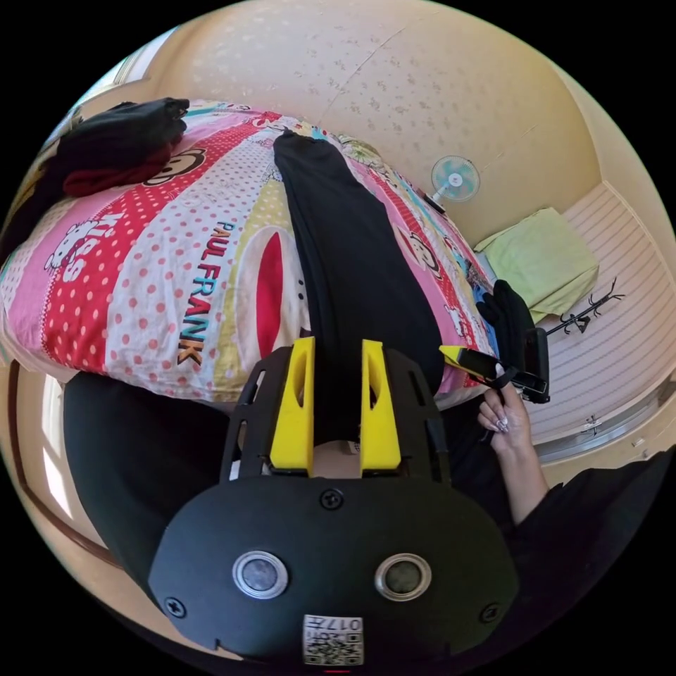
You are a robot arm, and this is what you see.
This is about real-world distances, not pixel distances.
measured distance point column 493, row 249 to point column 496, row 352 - 2.312 meters
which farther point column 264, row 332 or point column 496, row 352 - point column 496, row 352
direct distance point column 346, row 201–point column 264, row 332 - 0.444 meters
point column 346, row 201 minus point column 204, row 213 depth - 0.224 meters
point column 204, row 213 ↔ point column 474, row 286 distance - 1.047 meters
